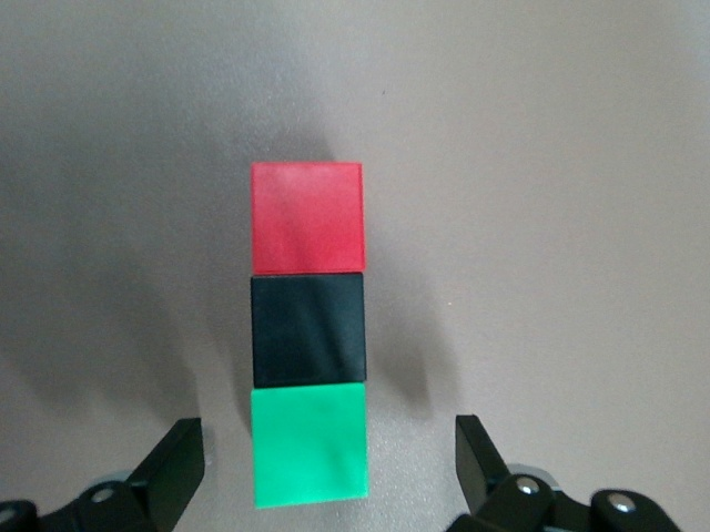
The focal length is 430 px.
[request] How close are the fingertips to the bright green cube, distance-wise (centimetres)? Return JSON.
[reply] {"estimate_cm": 4.1}
